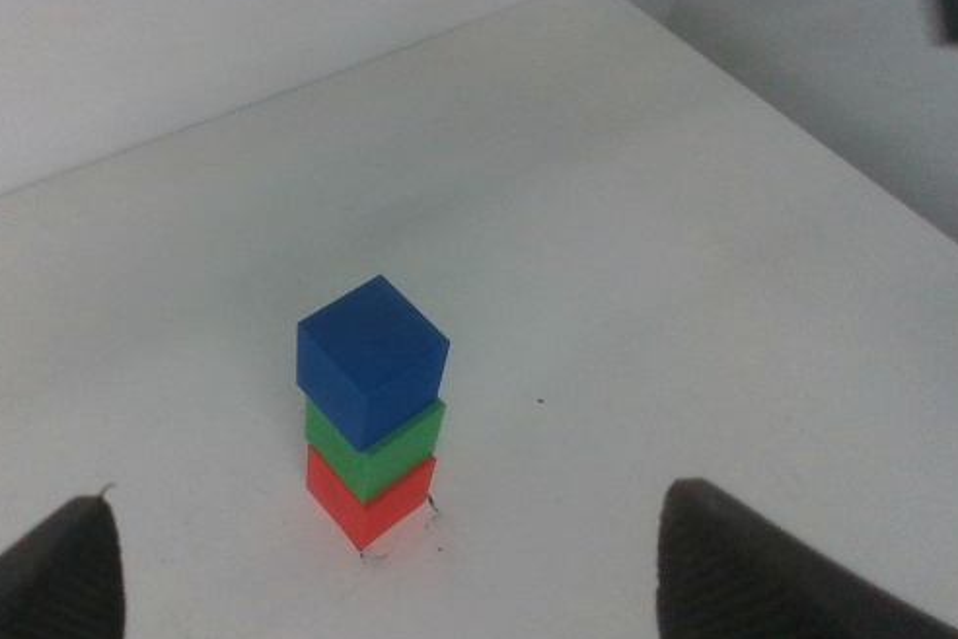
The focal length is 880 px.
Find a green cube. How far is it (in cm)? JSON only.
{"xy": [374, 466], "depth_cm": 42.6}
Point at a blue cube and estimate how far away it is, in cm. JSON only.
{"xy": [370, 349], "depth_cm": 39.0}
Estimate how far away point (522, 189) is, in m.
0.667
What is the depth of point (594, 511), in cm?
51.2
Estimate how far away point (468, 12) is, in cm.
79.5
